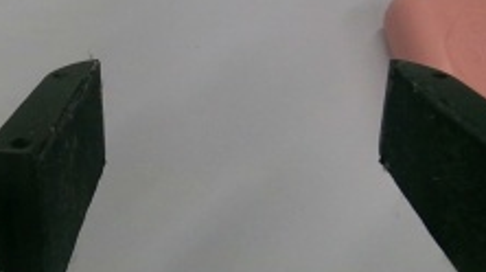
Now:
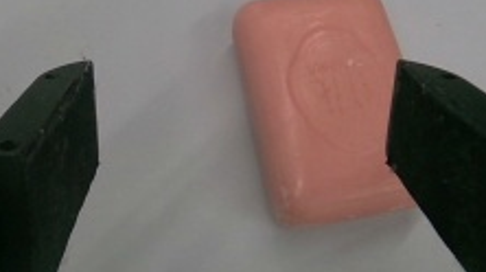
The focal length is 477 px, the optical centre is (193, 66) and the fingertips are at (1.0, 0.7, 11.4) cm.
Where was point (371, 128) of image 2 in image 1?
out of view
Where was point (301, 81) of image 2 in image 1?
[457, 50]
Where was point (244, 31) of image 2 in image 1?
[404, 11]
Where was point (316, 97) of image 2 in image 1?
[471, 62]
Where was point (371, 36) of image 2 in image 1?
out of view
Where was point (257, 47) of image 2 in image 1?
[417, 22]
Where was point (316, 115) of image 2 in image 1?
[472, 75]
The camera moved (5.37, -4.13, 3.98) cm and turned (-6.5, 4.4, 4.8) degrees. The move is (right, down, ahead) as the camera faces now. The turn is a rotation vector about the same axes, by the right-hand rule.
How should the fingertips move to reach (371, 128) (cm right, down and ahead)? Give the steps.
In image 1: out of view, so can't triangulate
Estimated depth ≈ 14.8 cm
Right of the camera = (x - centre x) × depth / focal length = (371 - 193) × 14.8 / 477 = 5.5 cm
Down from the camera = (y - centre y) × depth / focal length = (128 - 66) × 14.8 / 477 = 1.9 cm
From the fingertips = (right, down, depth) - fingertips = (5.5, 1.9, 14.8) - (1.0, 0.7, 11.4) = (4.5, 1.2, 3.4) cm
Would the fingertips close on that exact spot? no
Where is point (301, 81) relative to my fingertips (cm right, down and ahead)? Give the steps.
In image 1: (457, 50)
Lens distortion: small
Corrected for the turn = (457, 50) rotated by (6.5, -4.4, -4.8) degrees = (410, -23)
Parallax in x = 410 - 301 = 109 px
Pixels from centre = 410 - 193 = 217 px
Depth = (focal length × move right - pixels from centre × move ahead) / parallax = (477 × 5.37 - 217 × 3.98) / 109 = (2561.49 - 863.66) / 109 = 1697.83 / 109 = 15.6 cm
Right of the camera = (x - centre x) × depth / focal length = (301 - 193) × 15.6 / 477 = 3.5 cm
Down from the camera = (y - centre y) × depth / focal length = (81 - 66) × 15.6 / 477 = 0.5 cm
From the fingertips = (right, down, depth) - fingertips = (3.5, 0.5, 15.6) - (1.0, 0.7, 11.4) = (2.5, -0.2, 4.2) cm
Would the fingertips close on that exact spot? no
